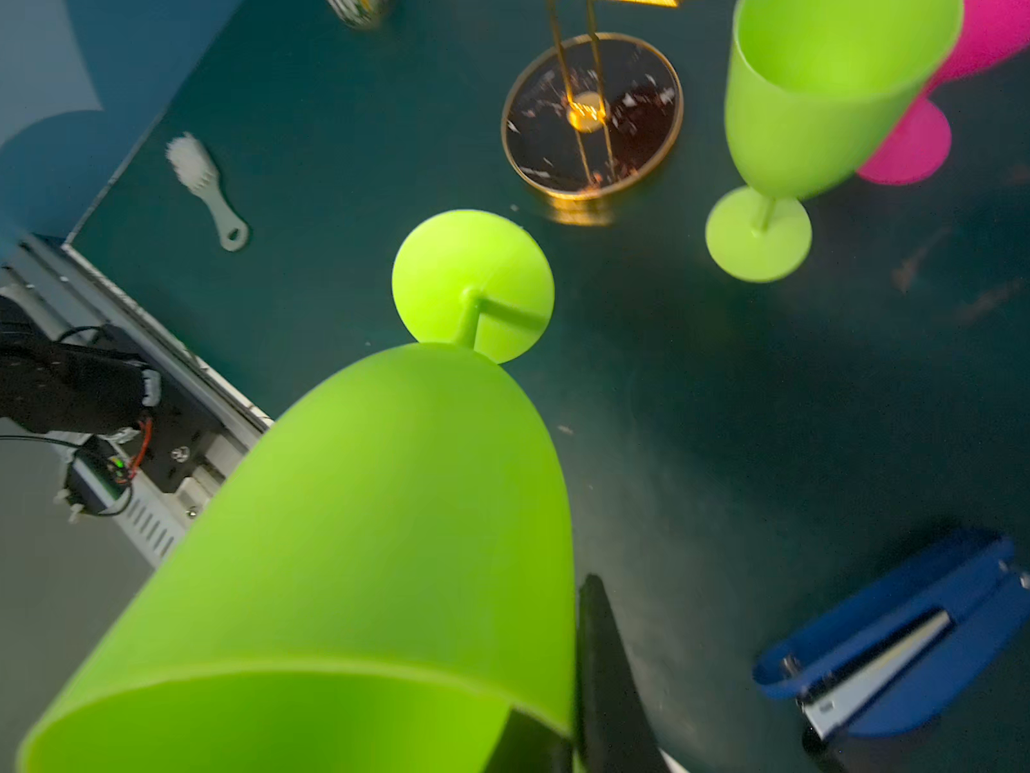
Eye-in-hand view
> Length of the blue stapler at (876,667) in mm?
Best guess, 135 millimetres.
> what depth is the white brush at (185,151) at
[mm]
I'd say 484 millimetres.
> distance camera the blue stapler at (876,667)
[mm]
Maybe 233 millimetres.
